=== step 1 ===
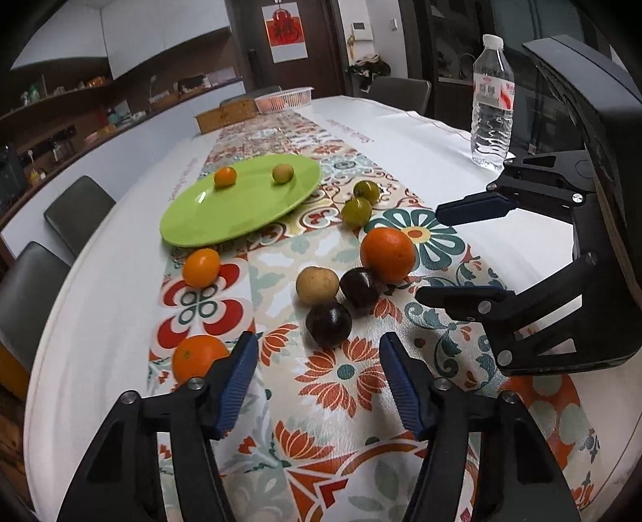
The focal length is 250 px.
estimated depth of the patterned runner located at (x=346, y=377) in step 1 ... 135 millimetres
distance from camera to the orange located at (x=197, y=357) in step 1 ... 123 millimetres
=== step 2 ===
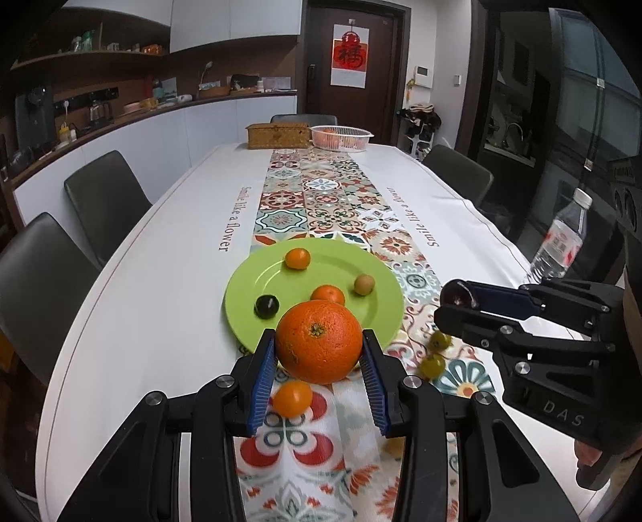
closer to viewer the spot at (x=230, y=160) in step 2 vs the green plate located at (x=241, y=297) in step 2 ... the green plate located at (x=241, y=297) in step 2
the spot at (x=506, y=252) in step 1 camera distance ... 178 millimetres
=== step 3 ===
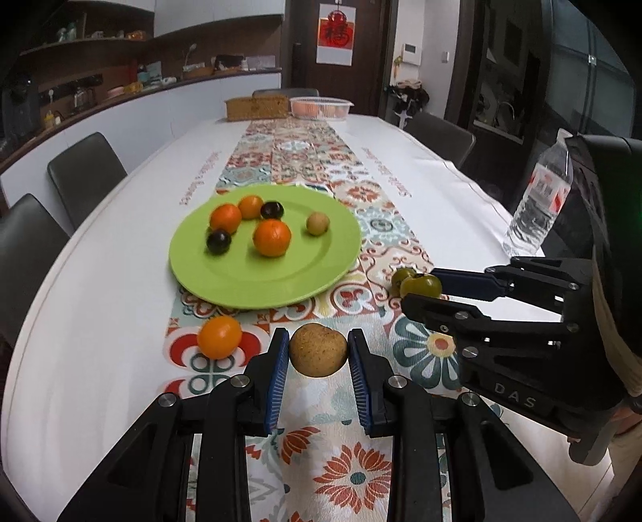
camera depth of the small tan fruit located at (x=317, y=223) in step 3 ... 279 millimetres
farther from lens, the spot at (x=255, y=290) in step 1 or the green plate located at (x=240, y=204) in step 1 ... the green plate located at (x=240, y=204) in step 1
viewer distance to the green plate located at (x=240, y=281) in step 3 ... 232 millimetres
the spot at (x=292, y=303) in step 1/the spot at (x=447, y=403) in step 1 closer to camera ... the spot at (x=447, y=403) in step 1
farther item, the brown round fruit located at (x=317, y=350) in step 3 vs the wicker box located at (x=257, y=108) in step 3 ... the wicker box
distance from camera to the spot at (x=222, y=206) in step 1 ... 298 millimetres
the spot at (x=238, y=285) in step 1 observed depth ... 201 millimetres
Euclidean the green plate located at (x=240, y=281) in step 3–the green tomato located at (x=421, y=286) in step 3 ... 163 millimetres
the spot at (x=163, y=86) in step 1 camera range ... 1350 millimetres
